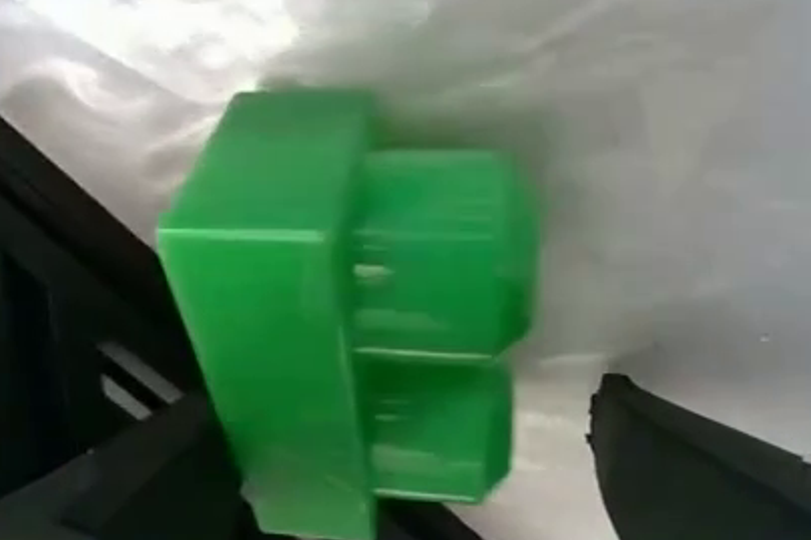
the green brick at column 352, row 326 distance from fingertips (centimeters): 4
